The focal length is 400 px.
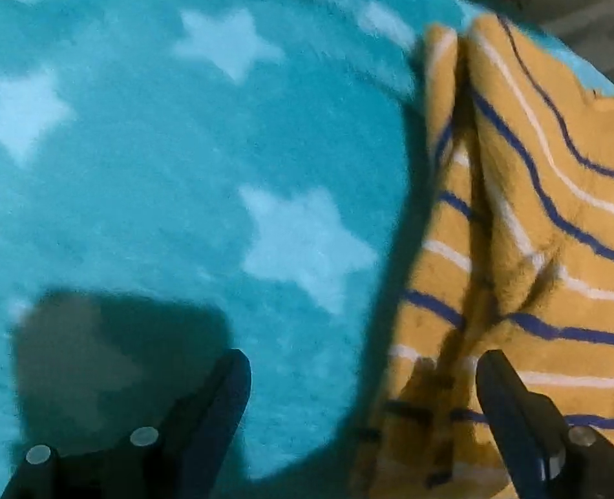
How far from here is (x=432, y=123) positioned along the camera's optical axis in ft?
0.568

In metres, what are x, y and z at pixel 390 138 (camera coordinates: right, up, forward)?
(0.041, 0.055, 0.189)

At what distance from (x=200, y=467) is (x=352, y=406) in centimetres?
8.1

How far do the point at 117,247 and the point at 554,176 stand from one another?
0.582 feet

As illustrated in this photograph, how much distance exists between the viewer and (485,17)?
172mm

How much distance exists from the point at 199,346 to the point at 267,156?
0.084m

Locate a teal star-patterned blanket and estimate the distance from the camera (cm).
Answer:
(123, 152), 15.4 cm

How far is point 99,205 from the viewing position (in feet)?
0.476

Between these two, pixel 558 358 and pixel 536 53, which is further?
pixel 536 53

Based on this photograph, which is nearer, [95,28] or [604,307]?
[604,307]

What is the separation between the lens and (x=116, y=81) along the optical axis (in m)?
0.162

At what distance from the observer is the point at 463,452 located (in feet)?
0.333

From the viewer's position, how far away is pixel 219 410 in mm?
92

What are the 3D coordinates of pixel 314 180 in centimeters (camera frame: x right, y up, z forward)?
(0.3, 3.0, 17.1)

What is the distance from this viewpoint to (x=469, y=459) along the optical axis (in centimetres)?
10.0

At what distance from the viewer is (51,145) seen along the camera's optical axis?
146mm

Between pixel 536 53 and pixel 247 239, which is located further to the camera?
pixel 536 53

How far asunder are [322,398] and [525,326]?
7.9 cm
